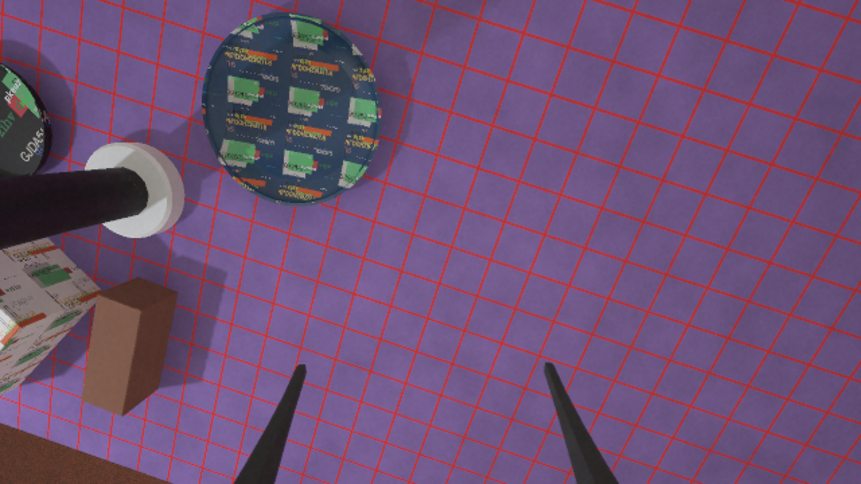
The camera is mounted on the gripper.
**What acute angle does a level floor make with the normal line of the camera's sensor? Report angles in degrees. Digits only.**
75

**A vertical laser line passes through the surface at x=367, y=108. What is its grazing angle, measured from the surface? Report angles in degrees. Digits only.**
61

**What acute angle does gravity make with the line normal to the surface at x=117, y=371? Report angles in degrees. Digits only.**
0

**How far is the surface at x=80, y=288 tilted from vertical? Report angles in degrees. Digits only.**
0

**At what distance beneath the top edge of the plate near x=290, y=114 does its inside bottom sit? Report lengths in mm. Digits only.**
13

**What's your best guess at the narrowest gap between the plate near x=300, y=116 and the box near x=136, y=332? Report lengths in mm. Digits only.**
144

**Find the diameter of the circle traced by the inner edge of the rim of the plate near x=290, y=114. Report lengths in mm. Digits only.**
155

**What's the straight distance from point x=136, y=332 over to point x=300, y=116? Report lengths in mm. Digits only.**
253

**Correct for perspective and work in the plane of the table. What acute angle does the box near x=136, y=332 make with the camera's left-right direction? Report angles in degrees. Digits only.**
70

